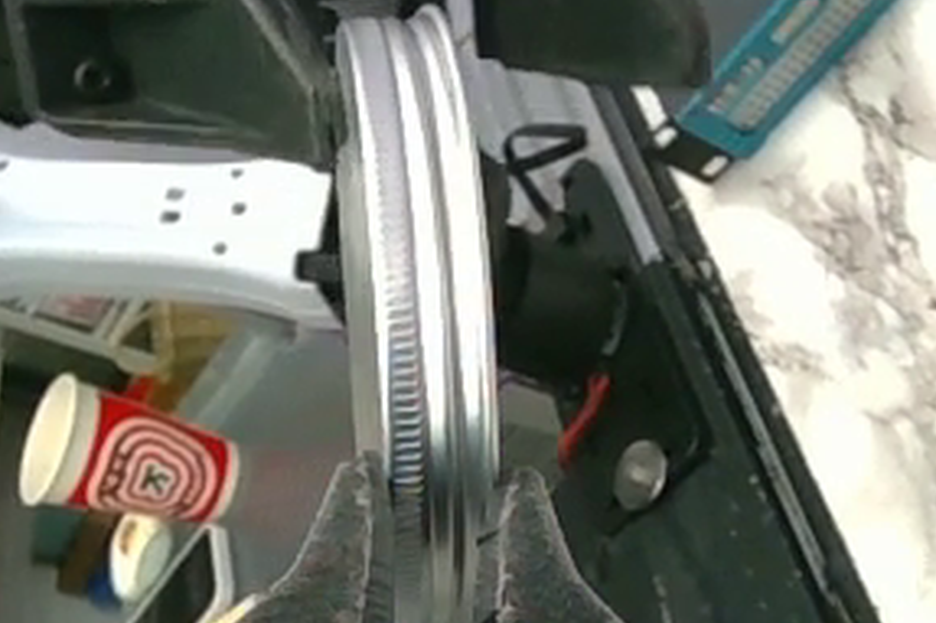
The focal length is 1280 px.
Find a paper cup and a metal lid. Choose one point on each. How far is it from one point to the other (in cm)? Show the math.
Paper cup: at (141, 471), depth ≈ 85.3 cm
Metal lid: at (419, 272), depth ≈ 13.7 cm
Gap across the image ≈ 26.0 cm
Depth gap = 85.3 - 13.7 = 71.6 cm
Distance = √(gap across the image² + depth gap²) = √(26.0² + 71.6²) = 76.2 cm
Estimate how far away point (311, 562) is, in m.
0.108
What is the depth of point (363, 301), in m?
0.143
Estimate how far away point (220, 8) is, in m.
0.197
